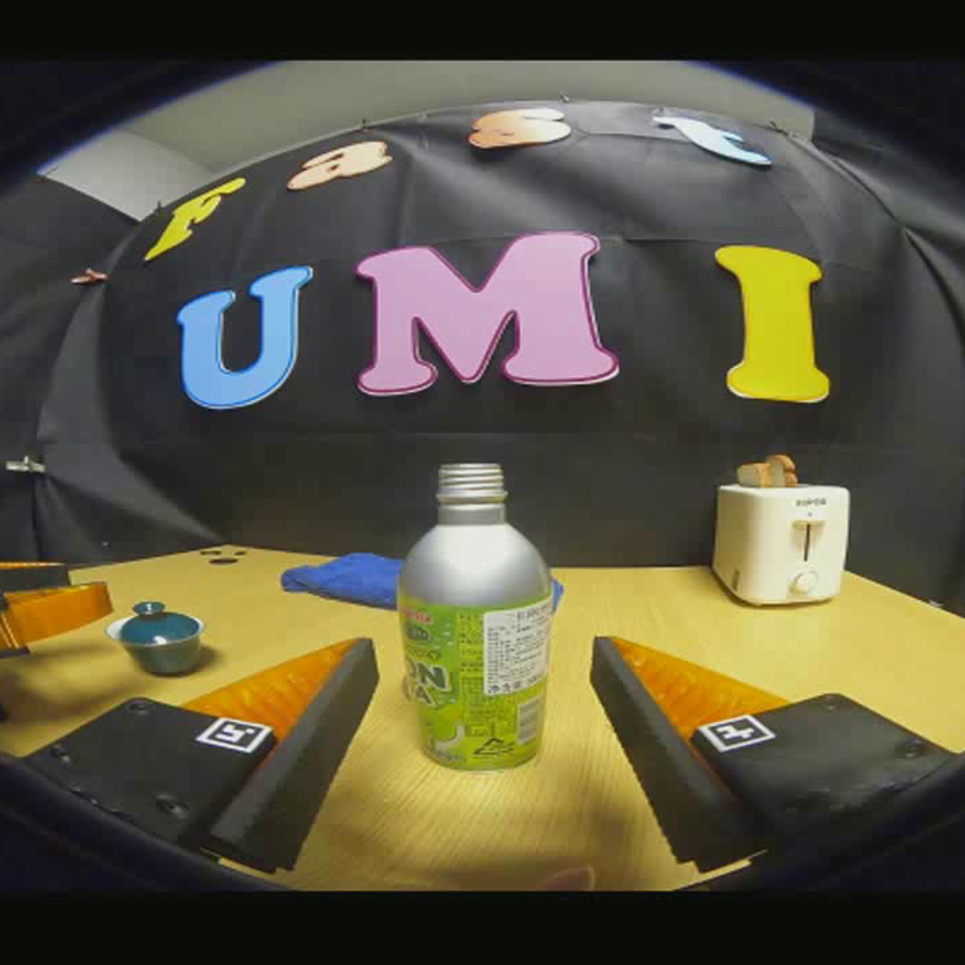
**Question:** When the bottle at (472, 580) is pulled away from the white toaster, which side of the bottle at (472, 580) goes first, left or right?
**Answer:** Left

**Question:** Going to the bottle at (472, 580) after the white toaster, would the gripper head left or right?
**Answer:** Left

